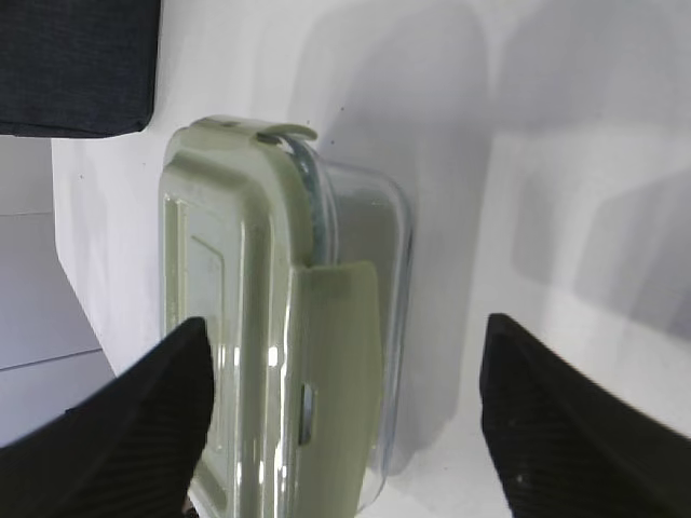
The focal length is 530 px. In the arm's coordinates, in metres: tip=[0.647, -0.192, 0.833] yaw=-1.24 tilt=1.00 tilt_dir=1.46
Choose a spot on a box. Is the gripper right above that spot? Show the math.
Box: pixel (274, 335)
Going straight down, the gripper lands at: (486, 321)
Gap right in the picture ≈ -0.028 m
Gap up in the picture ≈ -0.002 m
Picture right, in the arm's axes = (cos(yaw), sin(yaw)) = (cos(-1.24), sin(-1.24)) = (0.325, -0.946)
Picture up, in the arm's axes = (-sin(yaw), cos(yaw)) = (0.946, 0.325)
Move = gap right × picture right + gap up × picture up = -0.028 × (0.325, -0.946) + (-0.002) × (0.946, 0.325) = (-0.011, 0.026) m
New position = tip + move = (0.647, -0.192) + (-0.011, 0.026) = (0.636, -0.166) m
Length of the move = √((-0.011)² + 0.026²) = 0.028 m
Lined up (within 0.02 m)? 0.028 ≥ 0.02, so no
